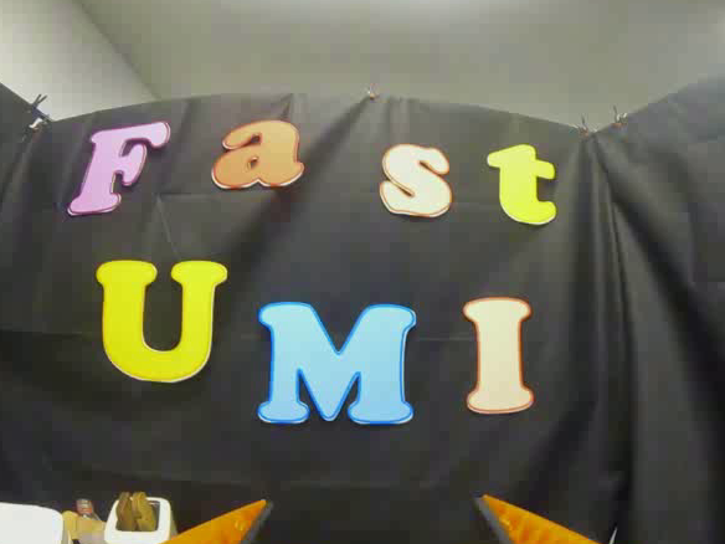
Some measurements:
<question>the depth at the spot at column 235, row 83 in mm? Digits only.</question>
<answer>2237</answer>
<question>Find the real distance, not the image one, between the spot at column 436, row 68 and the spot at column 683, row 181. Give it in mm. Digits only.</question>
<answer>1695</answer>
<question>what's the real distance the spot at column 639, row 419 to the spot at column 375, row 136
Give it in mm. Digits only.</question>
<answer>1073</answer>
<question>How far is it from the spot at column 494, row 354 over to the spot at column 246, row 257 in mm? Digits only.</question>
<answer>644</answer>
